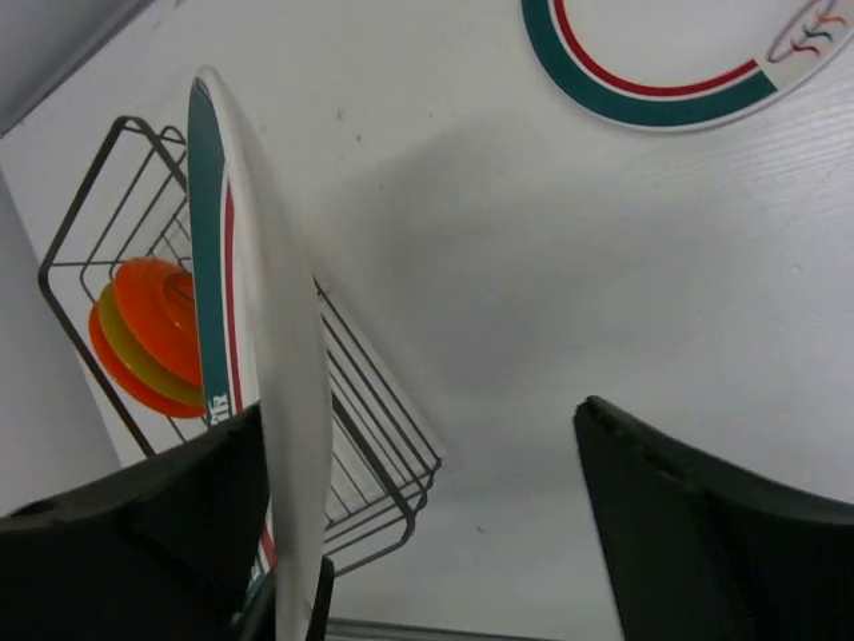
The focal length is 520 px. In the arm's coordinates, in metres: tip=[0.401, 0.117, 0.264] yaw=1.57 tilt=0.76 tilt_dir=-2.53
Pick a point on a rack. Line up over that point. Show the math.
Rack: pixel (387, 457)
Going straight down, the gripper lands at: (603, 279)
Offset right in the image ~ -0.191 m
Offset up in the image ~ -0.187 m
Image right, in the arm's axes = (cos(yaw), sin(yaw)) = (cos(1.57), sin(1.57)) = (0.001, 1.000)
Image up, in the arm's axes = (-sin(yaw), cos(yaw)) = (-1.000, 0.001)
Move = offset right * image right + offset up * image up = -0.191 * (0.001, 1.000) + (-0.187) * (-1.000, 0.001) = (0.187, -0.191) m
New position = tip + move = (0.401, 0.117) + (0.187, -0.191) = (0.588, -0.074) m
Distance to move = sqrt(0.187**2 + (-0.191)**2) = 0.267 m
Already lined up (within 0.02 m)? 0.267 >= 0.02, so no
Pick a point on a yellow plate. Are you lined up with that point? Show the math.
Yellow plate: pixel (126, 346)
Going straight down, the gripper lands at: (603, 279)
Offset right in the image ~ -0.353 m
Offset up in the image ~ -0.058 m
Image right, in the arm's axes = (cos(yaw), sin(yaw)) = (cos(1.57), sin(1.57)) = (0.001, 1.000)
Image up, in the arm's axes = (-sin(yaw), cos(yaw)) = (-1.000, 0.001)
Move = offset right * image right + offset up * image up = -0.353 * (0.001, 1.000) + (-0.058) * (-1.000, 0.001) = (0.058, -0.353) m
New position = tip + move = (0.401, 0.117) + (0.058, -0.353) = (0.459, -0.236) m
Distance to move = sqrt(0.058**2 + (-0.353)**2) = 0.358 m
Lined up (within 0.02 m)? 0.358 >= 0.02, so no
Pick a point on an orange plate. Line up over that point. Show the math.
Orange plate: pixel (152, 287)
Going straight down, the gripper lands at: (603, 279)
Offset right in the image ~ -0.359 m
Offset up in the image ~ -0.014 m
Image right, in the arm's axes = (cos(yaw), sin(yaw)) = (cos(1.57), sin(1.57)) = (0.001, 1.000)
Image up, in the arm's axes = (-sin(yaw), cos(yaw)) = (-1.000, 0.001)
Move = offset right * image right + offset up * image up = -0.359 * (0.001, 1.000) + (-0.014) * (-1.000, 0.001) = (0.014, -0.359) m
New position = tip + move = (0.401, 0.117) + (0.014, -0.359) = (0.415, -0.242) m
Distance to move = sqrt(0.014**2 + (-0.359)**2) = 0.359 m
Already lined up (within 0.02 m)? 0.359 >= 0.02, so no
